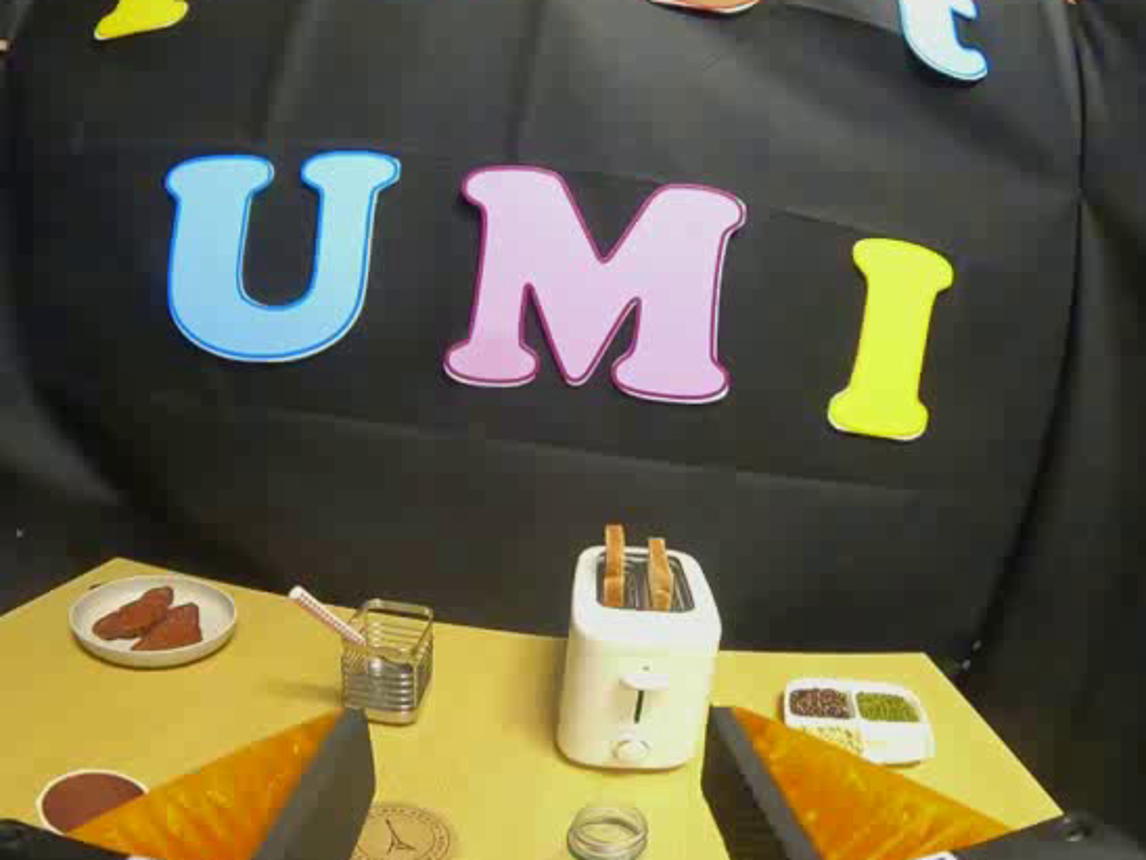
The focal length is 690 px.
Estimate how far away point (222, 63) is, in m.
0.725
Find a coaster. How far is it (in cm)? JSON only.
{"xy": [400, 854], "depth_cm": 39.9}
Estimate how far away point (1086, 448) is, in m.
0.795
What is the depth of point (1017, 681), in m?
0.829
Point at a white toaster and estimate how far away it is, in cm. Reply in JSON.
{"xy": [643, 649], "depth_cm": 50.2}
